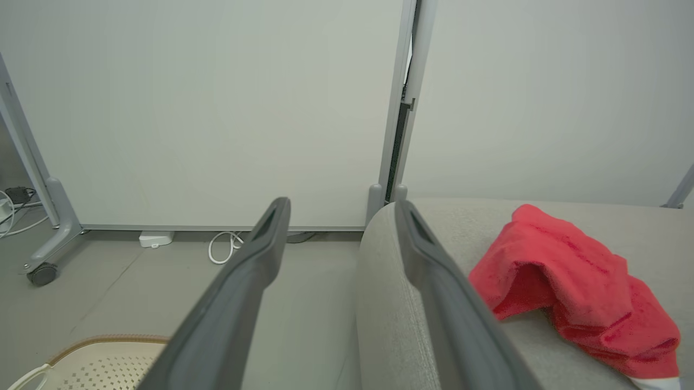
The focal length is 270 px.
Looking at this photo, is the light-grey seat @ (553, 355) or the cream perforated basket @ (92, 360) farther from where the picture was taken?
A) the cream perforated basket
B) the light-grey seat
A
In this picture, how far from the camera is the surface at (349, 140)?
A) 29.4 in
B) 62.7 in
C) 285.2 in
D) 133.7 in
A
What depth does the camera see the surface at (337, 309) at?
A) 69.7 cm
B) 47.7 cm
A
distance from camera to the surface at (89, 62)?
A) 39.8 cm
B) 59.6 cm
B
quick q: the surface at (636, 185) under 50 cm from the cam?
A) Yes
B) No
B
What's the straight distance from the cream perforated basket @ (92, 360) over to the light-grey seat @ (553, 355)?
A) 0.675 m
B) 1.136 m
A
